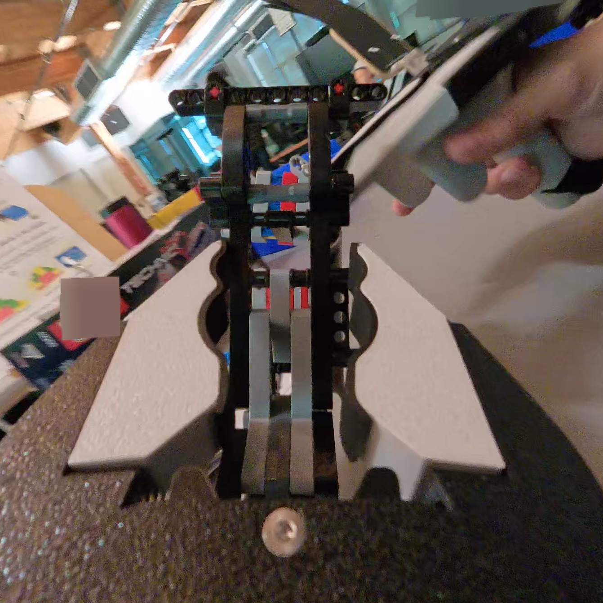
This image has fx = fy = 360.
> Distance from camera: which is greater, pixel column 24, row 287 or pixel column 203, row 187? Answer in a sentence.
Ranking pixel column 24, row 287 and pixel column 203, row 187 by depth, the farther comes out as pixel column 24, row 287.
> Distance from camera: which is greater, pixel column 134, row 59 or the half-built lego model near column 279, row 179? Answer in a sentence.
Ranking pixel column 134, row 59 and the half-built lego model near column 279, row 179 by depth, the farther comes out as pixel column 134, row 59.
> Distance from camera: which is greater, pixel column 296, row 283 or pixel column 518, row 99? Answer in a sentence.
Ranking pixel column 296, row 283 and pixel column 518, row 99 by depth, the farther comes out as pixel column 518, row 99.
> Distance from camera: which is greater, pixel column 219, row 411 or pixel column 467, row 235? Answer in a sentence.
Ranking pixel column 219, row 411 and pixel column 467, row 235 by depth, the farther comes out as pixel column 467, row 235.
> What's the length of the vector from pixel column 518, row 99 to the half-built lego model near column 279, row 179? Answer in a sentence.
The estimated distance from the half-built lego model near column 279, row 179 to pixel column 518, row 99 is 12.4 centimetres.
